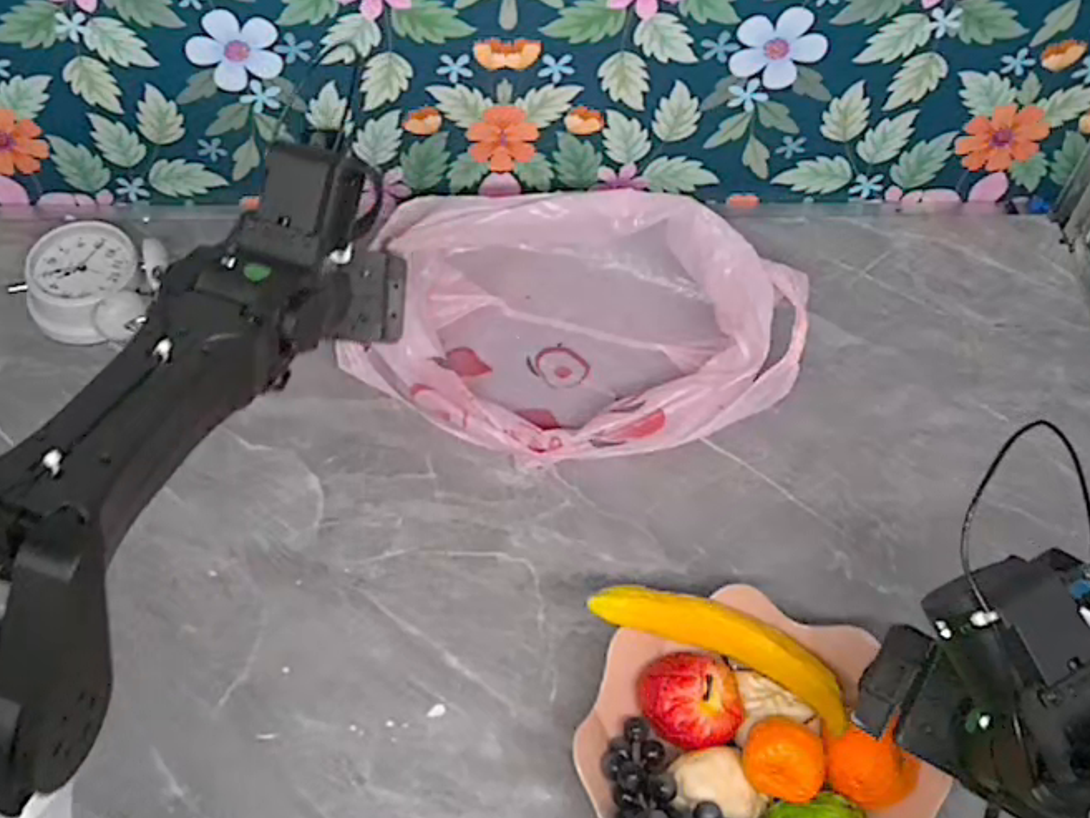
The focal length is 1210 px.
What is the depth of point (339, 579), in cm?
98.0
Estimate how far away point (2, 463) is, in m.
0.537
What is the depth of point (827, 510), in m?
1.019
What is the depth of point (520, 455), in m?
1.017
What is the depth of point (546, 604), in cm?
96.9
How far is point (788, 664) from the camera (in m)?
0.867
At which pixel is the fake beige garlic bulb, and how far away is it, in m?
(715, 772), 0.817 m
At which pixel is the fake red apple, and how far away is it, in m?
(695, 697), 0.841 m
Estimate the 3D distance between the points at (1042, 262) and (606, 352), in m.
0.456
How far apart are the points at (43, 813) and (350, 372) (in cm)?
56.8
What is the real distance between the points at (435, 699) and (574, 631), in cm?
12.0
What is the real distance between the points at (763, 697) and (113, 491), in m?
0.519
